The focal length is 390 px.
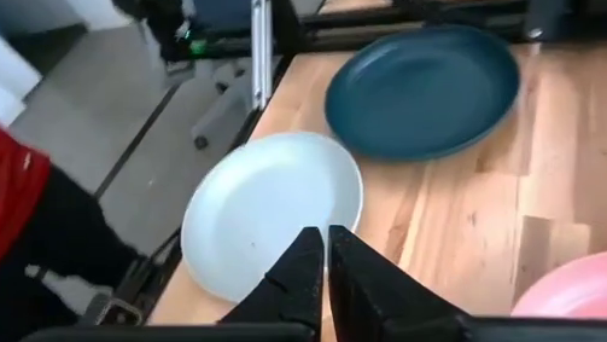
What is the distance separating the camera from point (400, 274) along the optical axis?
75mm

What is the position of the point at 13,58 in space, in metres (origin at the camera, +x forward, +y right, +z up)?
(2.941, -2.264, 0.877)

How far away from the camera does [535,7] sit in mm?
434

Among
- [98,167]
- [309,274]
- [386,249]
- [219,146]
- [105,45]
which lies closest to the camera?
[309,274]

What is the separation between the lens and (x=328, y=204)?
0.40 metres

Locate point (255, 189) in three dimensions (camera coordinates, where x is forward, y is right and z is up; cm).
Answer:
(44.3, -5.5, -2.1)

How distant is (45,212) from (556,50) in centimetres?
80.6

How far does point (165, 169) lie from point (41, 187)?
125.6cm

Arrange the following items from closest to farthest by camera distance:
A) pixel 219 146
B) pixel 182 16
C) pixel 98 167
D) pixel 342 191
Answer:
1. pixel 342 191
2. pixel 182 16
3. pixel 219 146
4. pixel 98 167

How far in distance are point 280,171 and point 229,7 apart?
1153 mm

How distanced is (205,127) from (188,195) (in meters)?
0.40

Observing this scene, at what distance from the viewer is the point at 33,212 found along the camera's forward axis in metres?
0.66

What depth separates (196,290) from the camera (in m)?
0.40

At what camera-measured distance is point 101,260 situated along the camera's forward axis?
2.726 ft

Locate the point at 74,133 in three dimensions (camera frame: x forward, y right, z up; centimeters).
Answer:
(247.3, -149.3, 24.3)

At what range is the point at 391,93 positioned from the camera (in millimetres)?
451

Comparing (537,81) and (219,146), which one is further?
(219,146)

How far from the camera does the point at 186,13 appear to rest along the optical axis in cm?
68.2

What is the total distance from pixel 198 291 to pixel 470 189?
0.28 m

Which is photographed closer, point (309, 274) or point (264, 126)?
point (309, 274)

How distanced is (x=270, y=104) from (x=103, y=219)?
0.54 metres

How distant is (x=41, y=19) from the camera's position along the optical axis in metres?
3.58
